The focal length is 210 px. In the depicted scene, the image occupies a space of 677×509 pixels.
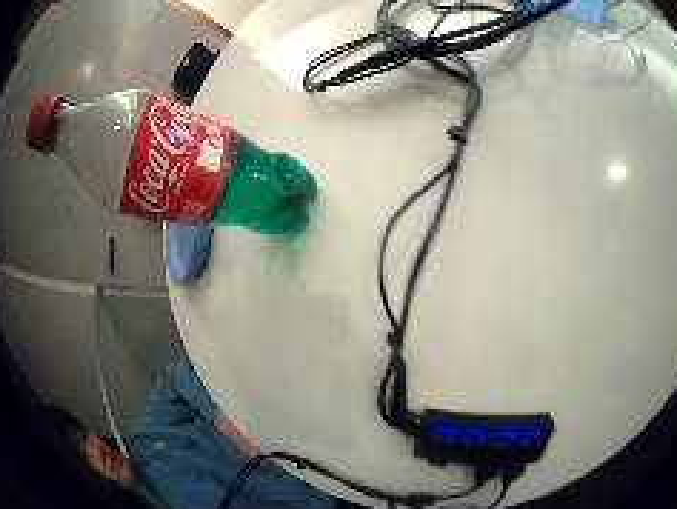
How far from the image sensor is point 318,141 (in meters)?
0.187

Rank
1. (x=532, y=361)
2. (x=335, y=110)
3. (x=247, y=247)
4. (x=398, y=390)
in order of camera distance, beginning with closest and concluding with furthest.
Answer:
(x=532, y=361)
(x=398, y=390)
(x=335, y=110)
(x=247, y=247)

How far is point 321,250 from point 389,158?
9.1 centimetres

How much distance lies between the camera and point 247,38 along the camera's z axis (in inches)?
15.08

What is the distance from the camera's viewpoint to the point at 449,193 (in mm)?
118

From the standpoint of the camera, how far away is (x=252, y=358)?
23.3cm

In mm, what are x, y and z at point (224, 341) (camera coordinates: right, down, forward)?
(-157, 124, 274)

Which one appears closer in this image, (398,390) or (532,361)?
(532,361)

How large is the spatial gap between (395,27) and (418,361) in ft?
0.914

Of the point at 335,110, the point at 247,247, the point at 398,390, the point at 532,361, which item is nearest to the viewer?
the point at 532,361

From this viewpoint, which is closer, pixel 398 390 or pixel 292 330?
pixel 398 390

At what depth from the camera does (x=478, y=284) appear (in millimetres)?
111

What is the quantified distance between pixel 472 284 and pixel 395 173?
91 millimetres

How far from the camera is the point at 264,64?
28.2 centimetres

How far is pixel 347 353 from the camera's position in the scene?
0.532ft

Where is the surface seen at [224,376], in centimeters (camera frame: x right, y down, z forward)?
(-16.8, 18.3, 28.0)

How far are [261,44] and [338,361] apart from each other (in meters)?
0.577

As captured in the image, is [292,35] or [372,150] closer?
[372,150]

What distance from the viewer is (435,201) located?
4.97 inches

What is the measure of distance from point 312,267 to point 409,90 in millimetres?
168

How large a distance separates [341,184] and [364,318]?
0.106m

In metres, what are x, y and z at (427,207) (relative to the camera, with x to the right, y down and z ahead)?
(0.057, -0.029, 0.130)

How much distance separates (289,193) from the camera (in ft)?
0.495
